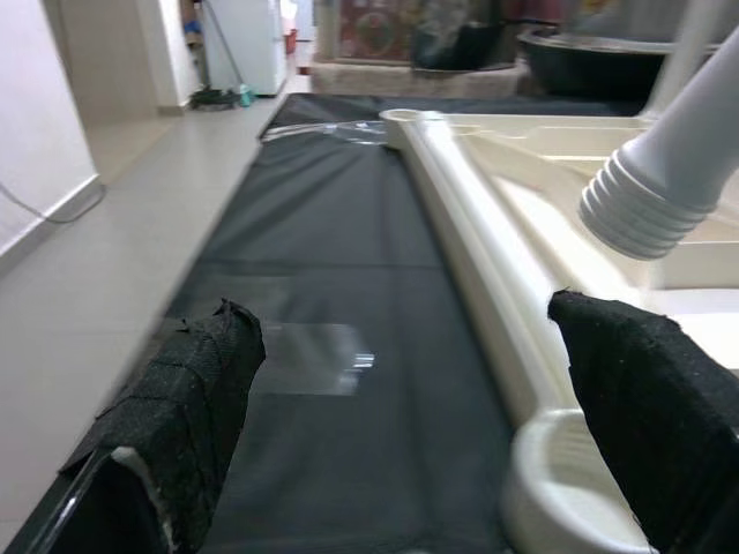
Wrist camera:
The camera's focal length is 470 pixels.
Please report the distance between the lens and the surface at (249, 167). (Unit: cm) 51.9 cm
distance camera the surface at (268, 522)
(Unit: cm) 18.3 cm
Depth estimate for the surface at (552, 208), please. (Unit: cm) 42.8 cm
